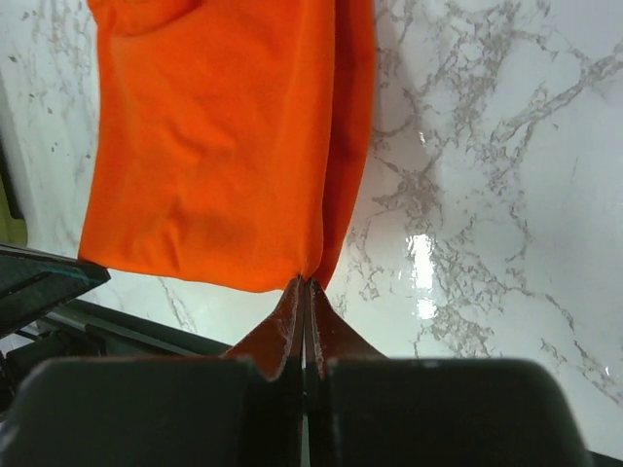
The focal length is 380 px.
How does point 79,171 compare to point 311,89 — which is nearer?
point 311,89

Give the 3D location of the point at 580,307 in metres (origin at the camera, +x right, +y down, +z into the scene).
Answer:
(0.110, 0.030, 0.153)

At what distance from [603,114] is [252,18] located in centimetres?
16.8

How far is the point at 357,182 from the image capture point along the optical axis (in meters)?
0.192

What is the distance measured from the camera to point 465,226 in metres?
0.173

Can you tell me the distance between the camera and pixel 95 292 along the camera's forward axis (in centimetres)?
43.1

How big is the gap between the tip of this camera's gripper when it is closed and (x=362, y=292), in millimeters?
74

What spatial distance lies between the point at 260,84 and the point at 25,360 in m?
0.457

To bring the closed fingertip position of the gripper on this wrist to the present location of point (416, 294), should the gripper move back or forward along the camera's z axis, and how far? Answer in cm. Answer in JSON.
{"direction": "forward", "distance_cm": 4.6}

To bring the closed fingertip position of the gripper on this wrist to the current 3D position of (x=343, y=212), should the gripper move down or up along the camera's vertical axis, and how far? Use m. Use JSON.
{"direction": "up", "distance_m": 0.032}

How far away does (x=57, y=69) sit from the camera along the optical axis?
0.364m

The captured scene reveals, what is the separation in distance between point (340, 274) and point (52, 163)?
380mm

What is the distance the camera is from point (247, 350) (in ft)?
0.263

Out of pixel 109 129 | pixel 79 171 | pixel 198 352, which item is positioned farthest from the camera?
pixel 79 171

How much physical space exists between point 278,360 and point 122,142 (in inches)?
10.43

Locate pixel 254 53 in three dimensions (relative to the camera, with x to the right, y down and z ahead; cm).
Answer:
(-3.0, -9.9, 20.7)

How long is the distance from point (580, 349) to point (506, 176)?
0.078 meters

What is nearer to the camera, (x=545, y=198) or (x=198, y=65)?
(x=545, y=198)

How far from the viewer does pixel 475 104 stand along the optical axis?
159 millimetres

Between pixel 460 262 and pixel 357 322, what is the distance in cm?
7.2

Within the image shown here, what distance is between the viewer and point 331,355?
7.8 centimetres

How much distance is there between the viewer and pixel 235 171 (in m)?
0.228

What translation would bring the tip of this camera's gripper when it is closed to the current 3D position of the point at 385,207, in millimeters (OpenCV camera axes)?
(41, -34, 45)

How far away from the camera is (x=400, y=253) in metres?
0.195

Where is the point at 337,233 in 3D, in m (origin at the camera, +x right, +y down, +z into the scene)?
(0.014, -0.001, 0.191)

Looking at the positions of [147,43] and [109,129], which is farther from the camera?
[109,129]

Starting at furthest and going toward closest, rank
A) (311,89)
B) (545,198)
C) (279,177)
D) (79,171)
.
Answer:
(79,171) → (279,177) → (311,89) → (545,198)
